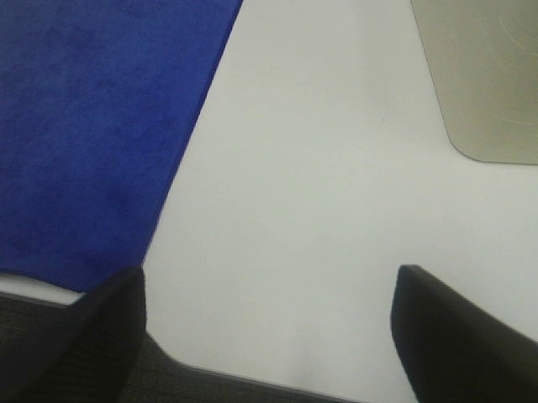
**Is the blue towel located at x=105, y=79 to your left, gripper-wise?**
yes

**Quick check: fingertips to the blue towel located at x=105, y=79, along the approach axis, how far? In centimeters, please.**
36 cm

